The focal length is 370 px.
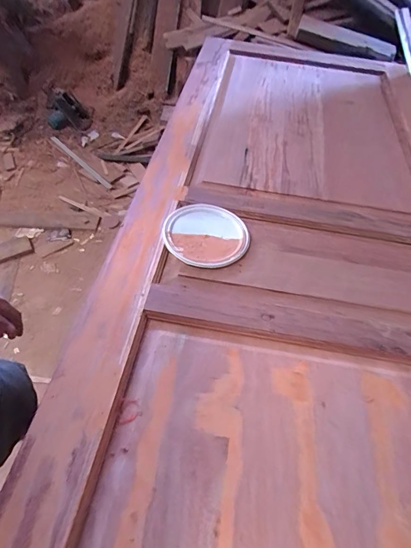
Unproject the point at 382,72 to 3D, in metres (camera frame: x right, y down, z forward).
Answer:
(0.728, -0.831, 1.516)

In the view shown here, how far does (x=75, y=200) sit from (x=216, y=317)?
1.82 meters

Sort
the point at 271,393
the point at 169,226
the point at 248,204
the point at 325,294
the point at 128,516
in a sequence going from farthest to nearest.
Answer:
the point at 248,204 → the point at 169,226 → the point at 325,294 → the point at 271,393 → the point at 128,516

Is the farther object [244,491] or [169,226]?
[169,226]

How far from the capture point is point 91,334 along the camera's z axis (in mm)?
609

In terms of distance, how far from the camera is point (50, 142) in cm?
253.7

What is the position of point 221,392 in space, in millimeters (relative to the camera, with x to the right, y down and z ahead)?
(25, 183, 568)

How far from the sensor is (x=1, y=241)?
194.7 cm

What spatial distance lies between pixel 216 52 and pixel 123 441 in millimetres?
1432

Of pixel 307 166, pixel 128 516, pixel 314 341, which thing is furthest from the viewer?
pixel 307 166

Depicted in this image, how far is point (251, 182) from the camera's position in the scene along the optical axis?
36.34 inches

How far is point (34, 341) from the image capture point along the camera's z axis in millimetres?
1599

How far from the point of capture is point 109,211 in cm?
211.0

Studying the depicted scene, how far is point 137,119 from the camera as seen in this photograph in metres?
2.61

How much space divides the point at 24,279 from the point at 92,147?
47.17 inches

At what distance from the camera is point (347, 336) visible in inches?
25.34

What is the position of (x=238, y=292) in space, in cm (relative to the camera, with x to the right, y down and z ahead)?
(6.3, 3.5, 70.0)

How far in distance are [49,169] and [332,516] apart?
2440 mm

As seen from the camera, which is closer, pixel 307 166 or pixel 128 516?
pixel 128 516

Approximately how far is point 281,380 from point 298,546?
21.4cm

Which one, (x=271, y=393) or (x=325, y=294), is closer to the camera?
(x=271, y=393)

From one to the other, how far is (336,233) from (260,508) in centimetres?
57.6

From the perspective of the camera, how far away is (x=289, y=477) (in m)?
0.50
